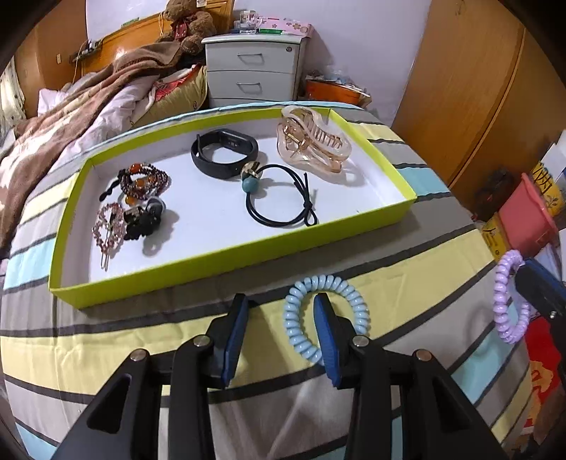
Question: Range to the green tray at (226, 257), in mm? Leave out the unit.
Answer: 115

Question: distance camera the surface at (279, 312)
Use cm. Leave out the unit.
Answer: 12.5

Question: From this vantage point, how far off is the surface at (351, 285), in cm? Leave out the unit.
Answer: 13.7

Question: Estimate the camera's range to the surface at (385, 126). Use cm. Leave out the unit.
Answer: 28.1

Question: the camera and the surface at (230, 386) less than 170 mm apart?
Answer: Yes.

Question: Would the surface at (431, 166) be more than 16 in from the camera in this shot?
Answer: Yes.

